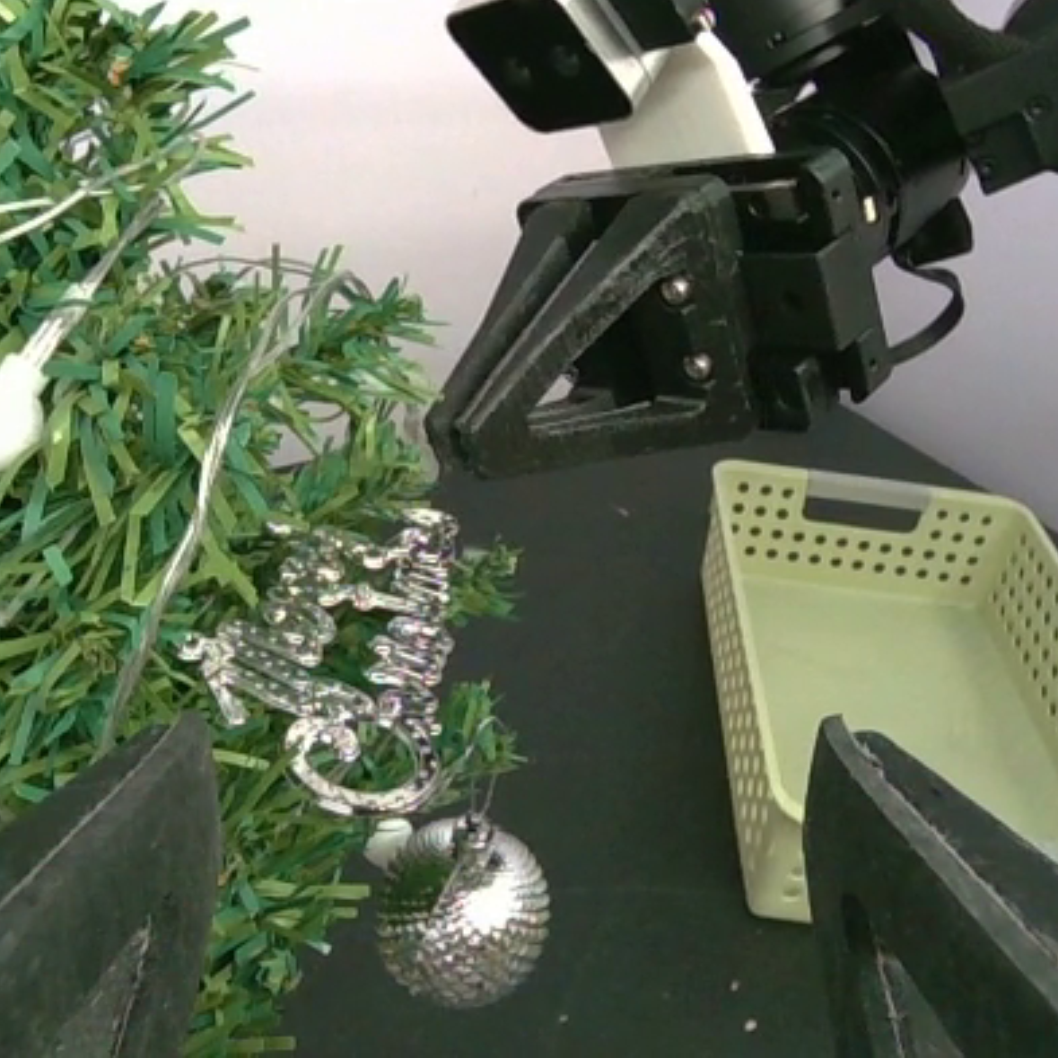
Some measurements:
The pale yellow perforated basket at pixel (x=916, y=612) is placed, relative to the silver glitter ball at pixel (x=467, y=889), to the right in this shot.
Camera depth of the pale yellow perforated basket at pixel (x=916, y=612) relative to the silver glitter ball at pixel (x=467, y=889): farther.
